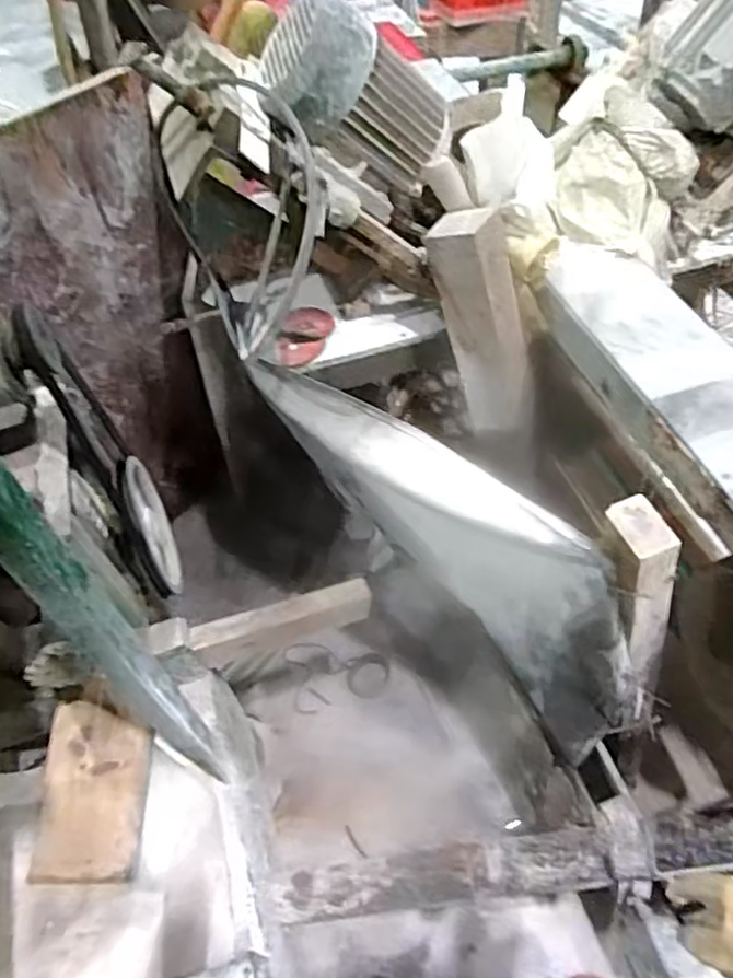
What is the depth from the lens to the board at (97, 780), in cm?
85.9
